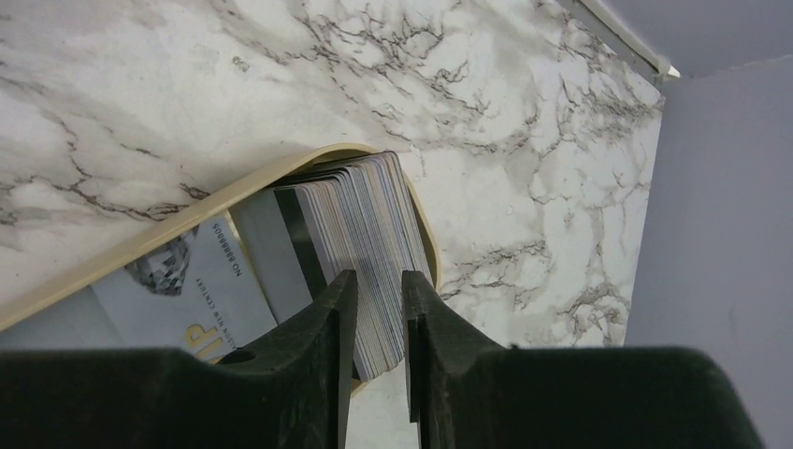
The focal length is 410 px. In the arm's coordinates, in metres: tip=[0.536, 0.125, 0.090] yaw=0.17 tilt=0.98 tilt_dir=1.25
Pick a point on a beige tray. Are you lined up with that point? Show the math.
Beige tray: pixel (351, 150)
Where the gripper would land if lowered vertically: (365, 273)
Offset right in the image ≈ 0.002 m
Offset up in the image ≈ 0.049 m
Image right, in the arm's axes = (cos(yaw), sin(yaw)) = (cos(0.17), sin(0.17)) = (0.986, 0.169)
Image up, in the arm's axes = (-sin(yaw), cos(yaw)) = (-0.169, 0.986)
Move = offset right * image right + offset up * image up = 0.002 * (0.986, 0.169) + 0.049 * (-0.169, 0.986) = (-0.006, 0.049) m
New position = tip + move = (0.536, 0.125) + (-0.006, 0.049) = (0.530, 0.174) m
Length of the move = sqrt((-0.006)^2 + 0.049^2) = 0.049 m
Lined up (within 0.02 m)? 0.049 >= 0.02, so no
